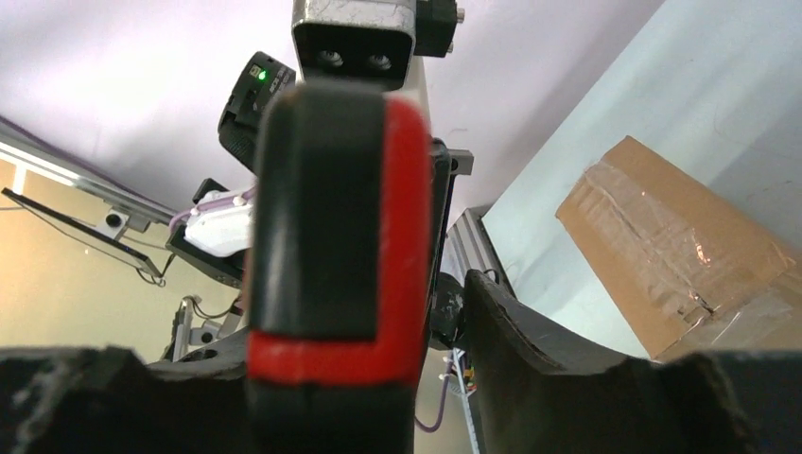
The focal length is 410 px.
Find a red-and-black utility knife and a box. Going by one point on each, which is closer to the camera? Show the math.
Red-and-black utility knife: at (340, 254), depth ≈ 5.3 cm
Box: at (697, 271), depth ≈ 25.3 cm
Depths: 5.3 < 25.3
Answer: red-and-black utility knife
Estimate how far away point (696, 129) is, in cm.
44.6
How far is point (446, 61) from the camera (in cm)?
67.9
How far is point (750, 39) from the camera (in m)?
0.438
